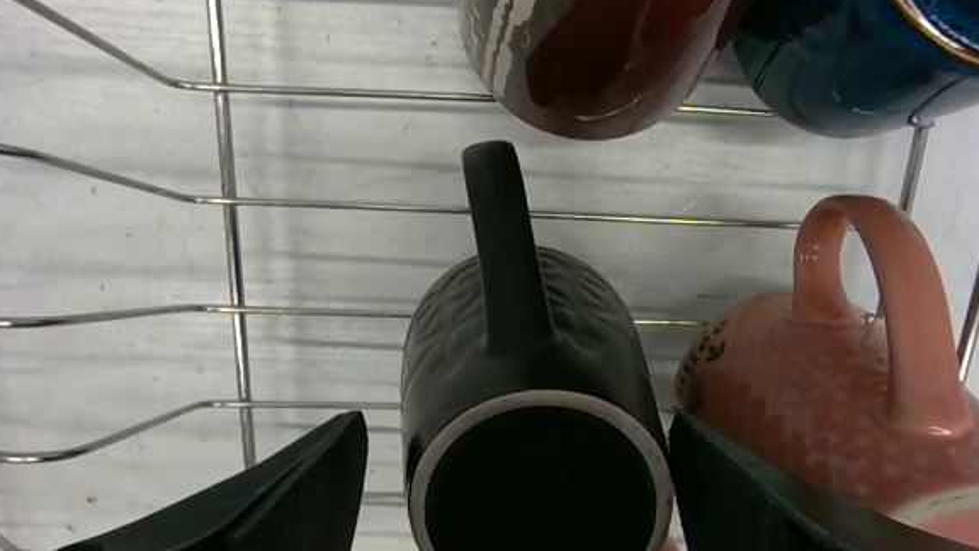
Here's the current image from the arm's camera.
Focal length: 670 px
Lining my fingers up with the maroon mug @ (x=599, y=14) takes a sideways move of 0.015m right.
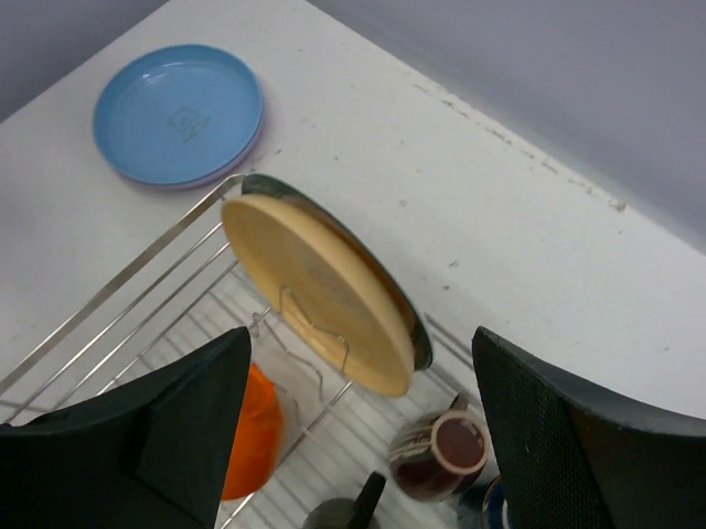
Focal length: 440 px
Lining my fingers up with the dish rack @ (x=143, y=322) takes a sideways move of 0.224m left.
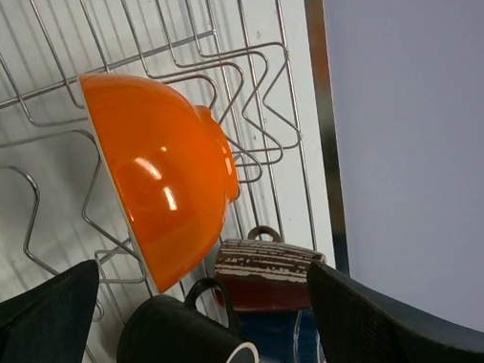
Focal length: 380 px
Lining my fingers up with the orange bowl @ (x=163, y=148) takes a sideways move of 0.015m left.
